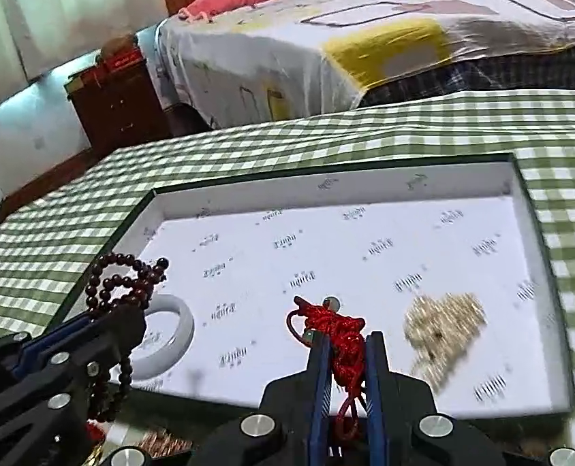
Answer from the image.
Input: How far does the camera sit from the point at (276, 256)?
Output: In camera coordinates, the point at (276, 256) has a depth of 318mm.
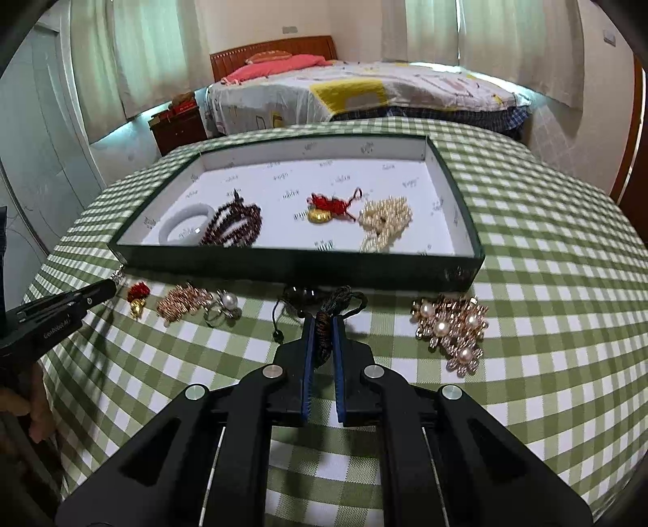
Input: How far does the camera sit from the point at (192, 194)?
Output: In camera coordinates, the point at (192, 194) has a depth of 294mm.
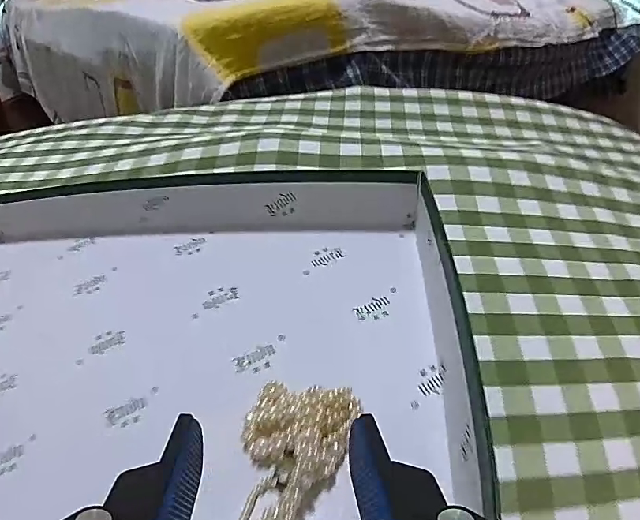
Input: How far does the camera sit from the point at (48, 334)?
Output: In camera coordinates, the point at (48, 334) has a depth of 217mm.
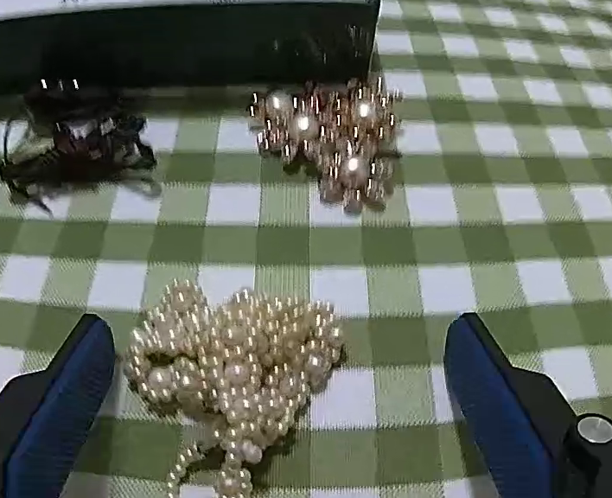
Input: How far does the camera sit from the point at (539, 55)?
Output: In camera coordinates, the point at (539, 55) has a depth of 207mm.
